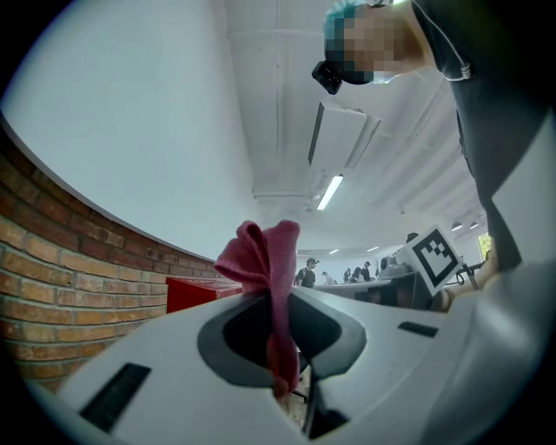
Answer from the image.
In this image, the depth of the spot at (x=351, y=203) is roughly 3.09 m.
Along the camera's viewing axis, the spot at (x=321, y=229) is 3.58 m out.
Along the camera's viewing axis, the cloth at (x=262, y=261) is 0.10 m out.
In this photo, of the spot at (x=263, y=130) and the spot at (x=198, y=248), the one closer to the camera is the spot at (x=198, y=248).
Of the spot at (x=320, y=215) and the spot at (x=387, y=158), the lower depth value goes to the spot at (x=387, y=158).
